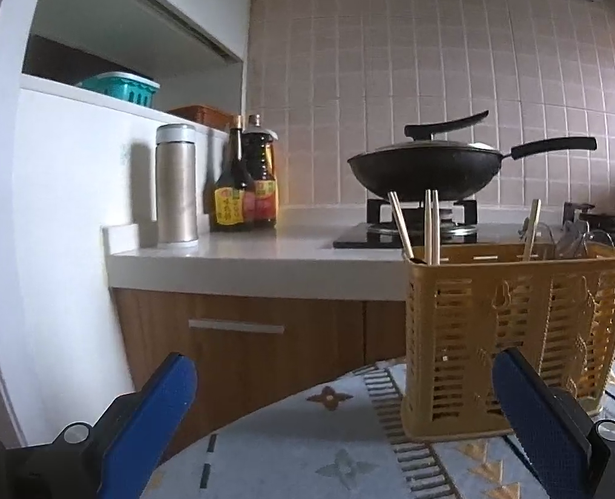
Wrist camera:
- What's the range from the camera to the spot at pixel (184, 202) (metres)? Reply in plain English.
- From where the picture was taken, the spot at pixel (184, 202) is about 0.580 metres away.
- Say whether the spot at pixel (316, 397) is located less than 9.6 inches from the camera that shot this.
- no
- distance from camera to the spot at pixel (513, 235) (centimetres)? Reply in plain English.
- From where the picture was taken, the spot at pixel (513, 235) is about 57.5 centimetres away.
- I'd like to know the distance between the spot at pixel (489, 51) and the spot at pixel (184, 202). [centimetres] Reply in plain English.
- In the real scene, the spot at pixel (489, 51) and the spot at pixel (184, 202) are separated by 90.4 centimetres, point to point.
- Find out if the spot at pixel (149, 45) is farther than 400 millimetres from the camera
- yes
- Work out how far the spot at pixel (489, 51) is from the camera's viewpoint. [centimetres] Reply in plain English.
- From the lens, the spot at pixel (489, 51) is about 85.9 centimetres away.
